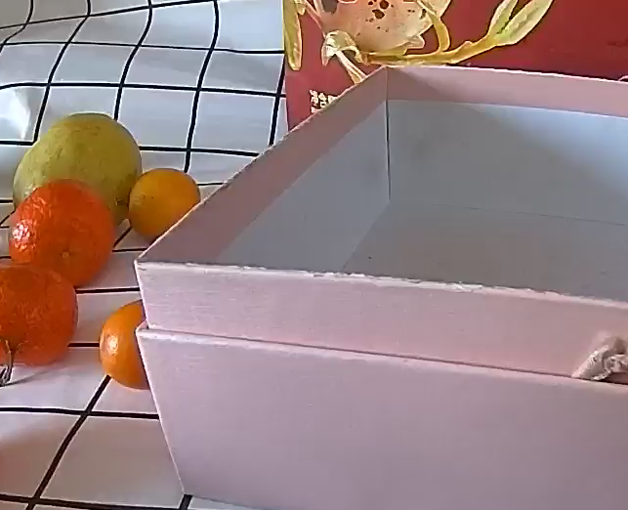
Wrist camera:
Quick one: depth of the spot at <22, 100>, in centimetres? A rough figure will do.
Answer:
42 centimetres
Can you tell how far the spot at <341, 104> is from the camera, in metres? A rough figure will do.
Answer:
0.27 metres
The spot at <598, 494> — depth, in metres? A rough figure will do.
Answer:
0.14 metres
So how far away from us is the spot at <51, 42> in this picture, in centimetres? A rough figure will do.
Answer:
45 centimetres
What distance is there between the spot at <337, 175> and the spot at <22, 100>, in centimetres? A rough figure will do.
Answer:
26 centimetres
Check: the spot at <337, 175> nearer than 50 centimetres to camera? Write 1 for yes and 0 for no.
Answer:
1
